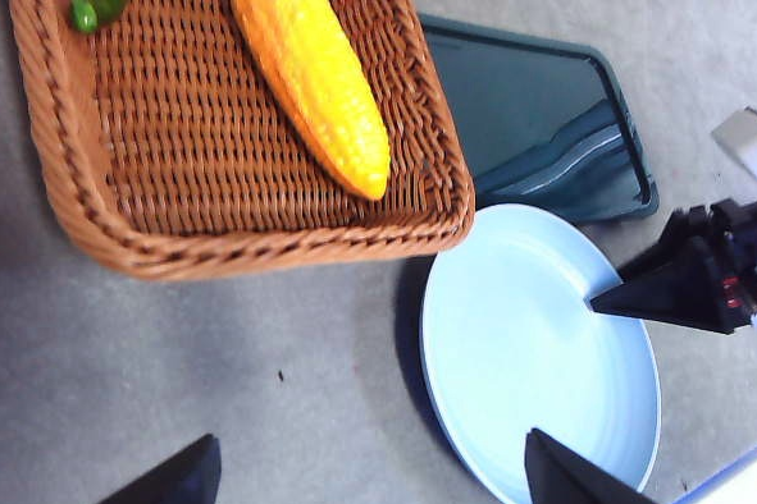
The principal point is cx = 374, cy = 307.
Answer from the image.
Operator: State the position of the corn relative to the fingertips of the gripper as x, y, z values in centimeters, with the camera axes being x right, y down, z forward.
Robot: [-3.2, -14.2, 17.0]
